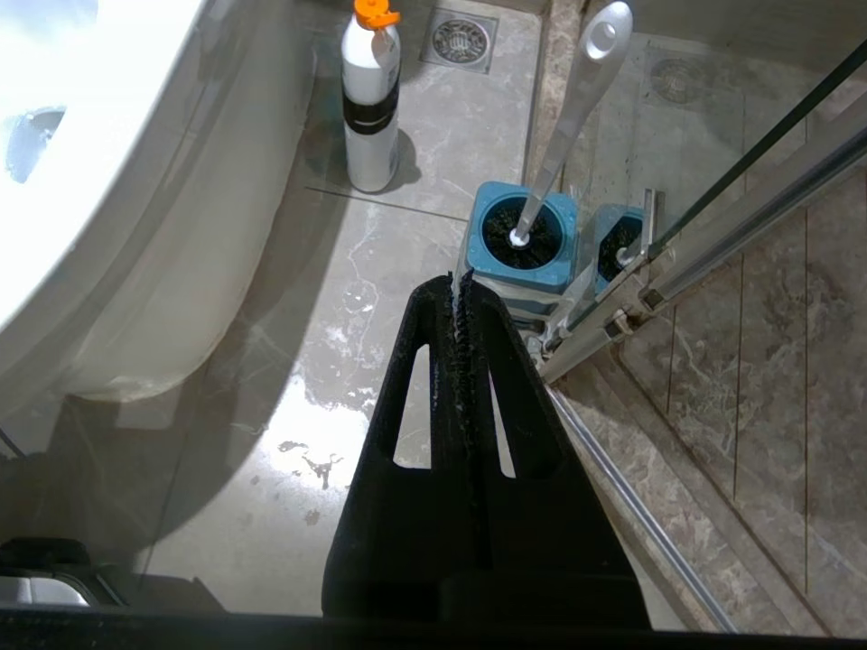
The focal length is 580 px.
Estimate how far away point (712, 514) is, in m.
0.634
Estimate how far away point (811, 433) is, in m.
0.679
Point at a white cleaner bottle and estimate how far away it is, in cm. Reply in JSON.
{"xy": [371, 99], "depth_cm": 58.9}
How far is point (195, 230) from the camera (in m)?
0.576
